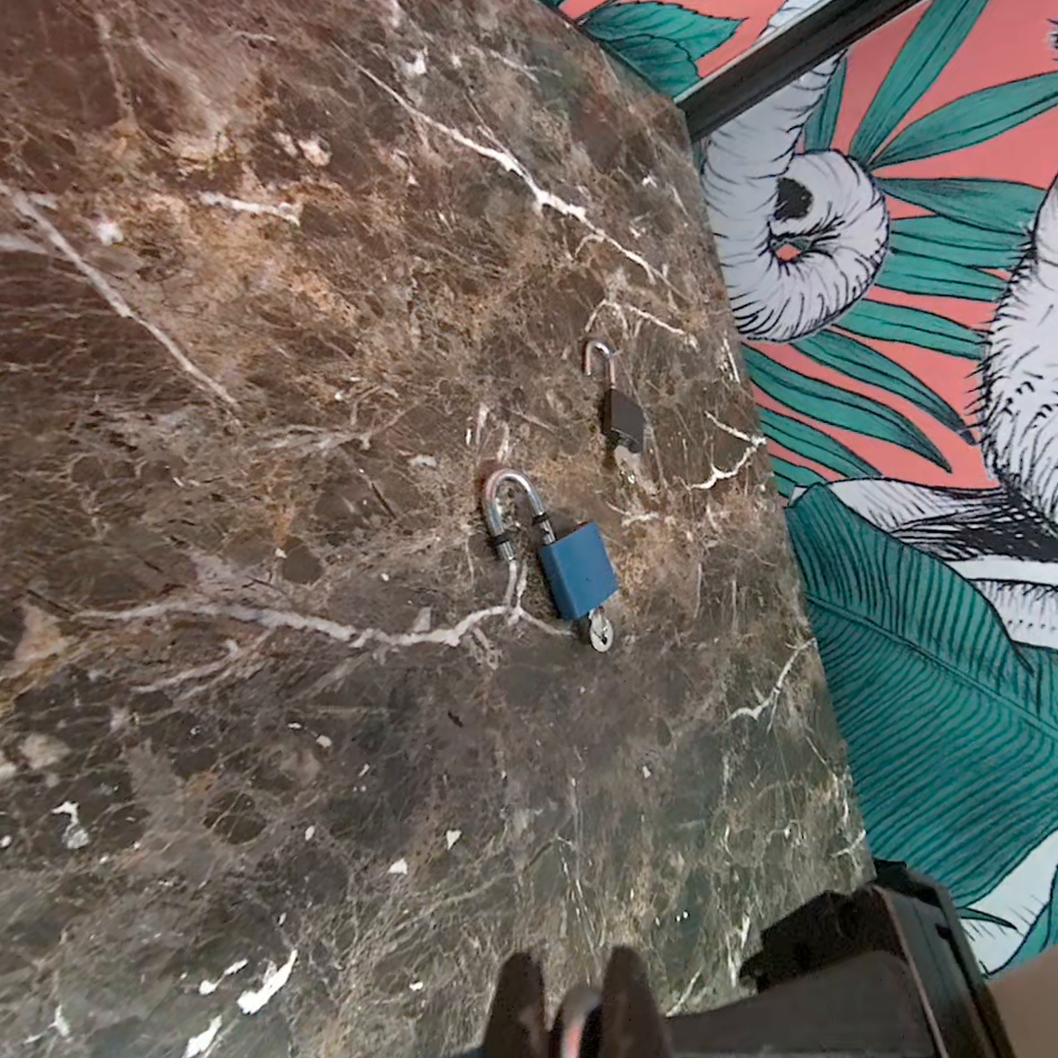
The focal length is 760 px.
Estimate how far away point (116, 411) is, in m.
0.237
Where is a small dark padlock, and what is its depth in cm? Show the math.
Pixel: (622, 413)
Edge pixels: (596, 340), (634, 453)
Apparent size = sqrt((634 - 596)^2 + (453 - 340)^2) = 119 px
Actual size: about 7.4 cm
Distance = focal length * actual size / apparent size = 760 * 7.4 / 119 = 47.3 cm
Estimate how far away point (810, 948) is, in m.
0.190
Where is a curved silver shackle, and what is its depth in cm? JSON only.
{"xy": [502, 475], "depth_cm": 37.2}
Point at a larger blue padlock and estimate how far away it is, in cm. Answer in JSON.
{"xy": [577, 559], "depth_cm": 39.3}
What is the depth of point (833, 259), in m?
0.716
